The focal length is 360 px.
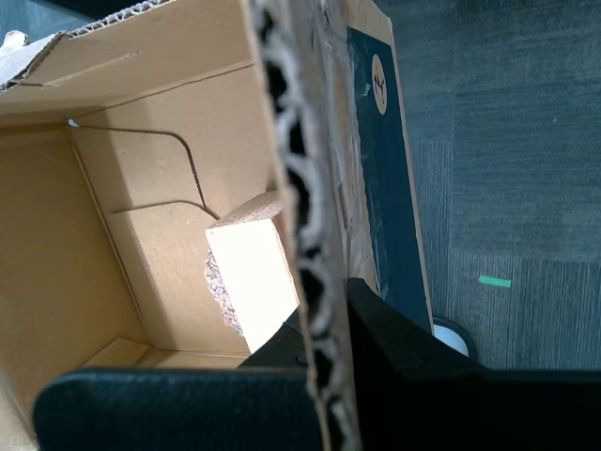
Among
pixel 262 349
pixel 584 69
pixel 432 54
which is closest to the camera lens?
pixel 262 349

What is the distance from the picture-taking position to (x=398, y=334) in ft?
0.23

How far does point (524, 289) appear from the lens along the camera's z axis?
282mm

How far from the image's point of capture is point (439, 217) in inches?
11.84

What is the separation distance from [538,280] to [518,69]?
0.511 feet

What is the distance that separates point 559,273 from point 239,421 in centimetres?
30.4

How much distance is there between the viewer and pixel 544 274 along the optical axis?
0.27m

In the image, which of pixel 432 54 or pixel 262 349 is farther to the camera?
pixel 432 54

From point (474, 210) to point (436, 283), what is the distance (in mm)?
69

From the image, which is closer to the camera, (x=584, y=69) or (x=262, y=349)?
(x=262, y=349)

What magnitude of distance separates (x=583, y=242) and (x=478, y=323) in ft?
0.32

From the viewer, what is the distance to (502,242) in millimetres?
283

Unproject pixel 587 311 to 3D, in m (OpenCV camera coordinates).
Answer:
(0.205, 0.061, 0.267)

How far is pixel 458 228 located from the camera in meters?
0.30

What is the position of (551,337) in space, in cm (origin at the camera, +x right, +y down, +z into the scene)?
(18.7, 8.4, 27.9)

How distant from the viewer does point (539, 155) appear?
0.26 metres

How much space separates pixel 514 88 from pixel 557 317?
0.17 metres

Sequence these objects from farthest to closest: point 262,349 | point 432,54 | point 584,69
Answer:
point 432,54 → point 584,69 → point 262,349

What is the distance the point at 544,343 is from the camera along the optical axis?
0.28 metres

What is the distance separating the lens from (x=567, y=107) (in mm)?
251

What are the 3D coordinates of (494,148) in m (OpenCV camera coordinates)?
(0.141, -0.060, 0.275)

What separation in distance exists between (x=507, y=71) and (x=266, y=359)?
0.29 m
